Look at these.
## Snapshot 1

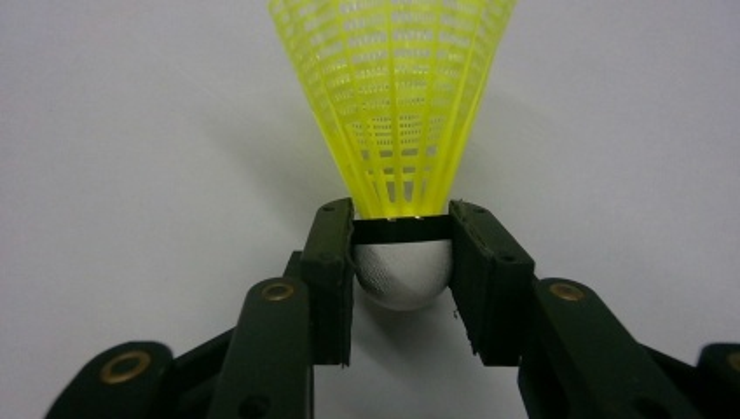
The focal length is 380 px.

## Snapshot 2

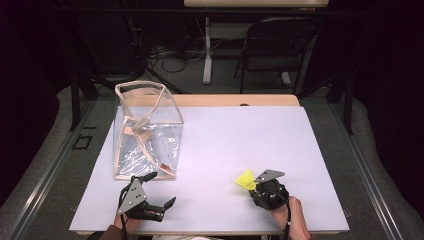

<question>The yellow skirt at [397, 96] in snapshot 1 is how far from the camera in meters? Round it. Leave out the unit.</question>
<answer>0.07</answer>
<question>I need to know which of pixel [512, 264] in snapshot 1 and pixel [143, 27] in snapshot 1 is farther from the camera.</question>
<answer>pixel [143, 27] in snapshot 1</answer>
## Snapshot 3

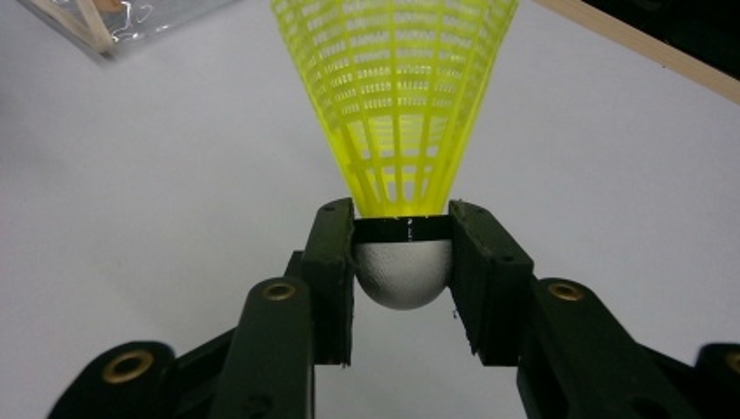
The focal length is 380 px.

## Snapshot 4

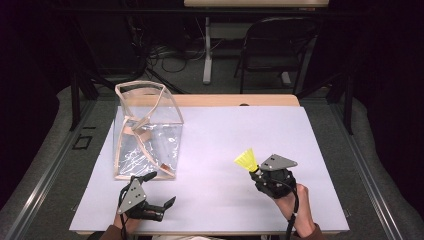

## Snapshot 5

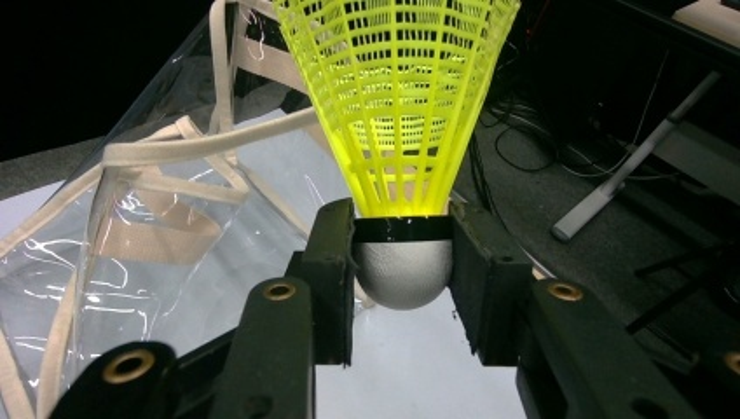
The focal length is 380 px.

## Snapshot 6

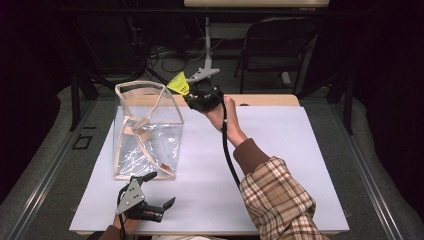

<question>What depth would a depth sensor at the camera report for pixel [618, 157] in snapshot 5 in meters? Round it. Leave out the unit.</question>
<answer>1.64</answer>
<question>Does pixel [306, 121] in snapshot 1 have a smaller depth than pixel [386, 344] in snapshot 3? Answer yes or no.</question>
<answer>Yes</answer>
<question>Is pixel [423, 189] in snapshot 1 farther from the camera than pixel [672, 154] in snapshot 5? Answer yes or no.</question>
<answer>No</answer>
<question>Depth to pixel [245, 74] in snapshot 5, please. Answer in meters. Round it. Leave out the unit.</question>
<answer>0.33</answer>
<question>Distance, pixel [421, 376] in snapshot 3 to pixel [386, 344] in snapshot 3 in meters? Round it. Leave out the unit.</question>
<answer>0.02</answer>
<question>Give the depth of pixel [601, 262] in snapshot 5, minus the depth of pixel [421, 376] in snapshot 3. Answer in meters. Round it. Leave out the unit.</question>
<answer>1.10</answer>
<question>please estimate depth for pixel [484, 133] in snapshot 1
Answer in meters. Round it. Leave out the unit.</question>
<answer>0.14</answer>
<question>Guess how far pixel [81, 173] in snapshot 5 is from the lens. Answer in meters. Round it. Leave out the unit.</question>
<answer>0.30</answer>
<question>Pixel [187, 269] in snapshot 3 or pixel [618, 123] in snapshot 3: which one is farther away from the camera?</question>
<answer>pixel [618, 123] in snapshot 3</answer>
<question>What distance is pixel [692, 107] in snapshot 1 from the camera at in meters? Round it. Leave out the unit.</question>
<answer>0.15</answer>
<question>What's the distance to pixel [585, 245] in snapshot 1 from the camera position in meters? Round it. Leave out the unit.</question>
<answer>0.13</answer>
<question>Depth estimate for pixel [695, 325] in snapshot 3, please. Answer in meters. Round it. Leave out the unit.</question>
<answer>0.22</answer>
